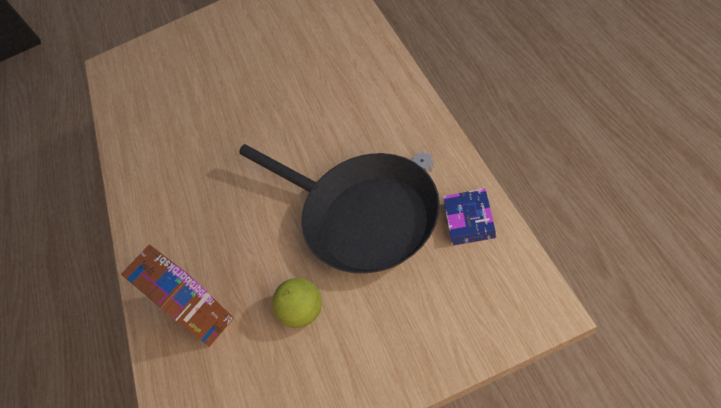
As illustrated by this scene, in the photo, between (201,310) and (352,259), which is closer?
(201,310)

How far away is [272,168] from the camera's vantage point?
1.111 m

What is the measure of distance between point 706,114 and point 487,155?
0.724 meters

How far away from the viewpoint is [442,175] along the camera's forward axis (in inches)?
42.79

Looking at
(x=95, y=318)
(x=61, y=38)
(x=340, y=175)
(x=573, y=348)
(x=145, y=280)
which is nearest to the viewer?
(x=145, y=280)

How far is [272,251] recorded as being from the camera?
1082mm

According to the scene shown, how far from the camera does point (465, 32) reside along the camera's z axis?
8.142 ft

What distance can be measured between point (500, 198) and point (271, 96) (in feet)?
1.804

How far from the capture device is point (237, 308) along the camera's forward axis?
1.034 m

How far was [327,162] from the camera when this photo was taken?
3.817ft

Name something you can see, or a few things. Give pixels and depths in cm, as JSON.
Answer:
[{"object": "box", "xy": [178, 294], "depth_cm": 88.9}, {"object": "gear", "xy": [424, 161], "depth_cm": 108.9}]

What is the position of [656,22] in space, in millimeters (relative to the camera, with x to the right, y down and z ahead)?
(1114, -683, 2280)

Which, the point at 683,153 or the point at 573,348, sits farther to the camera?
the point at 683,153

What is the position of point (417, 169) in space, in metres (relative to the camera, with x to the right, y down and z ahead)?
(0.100, -0.060, 1.056)

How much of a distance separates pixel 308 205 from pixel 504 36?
1652mm

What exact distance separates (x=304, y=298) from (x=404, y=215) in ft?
0.776

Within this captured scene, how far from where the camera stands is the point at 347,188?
3.654 ft

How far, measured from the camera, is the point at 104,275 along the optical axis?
2225 mm
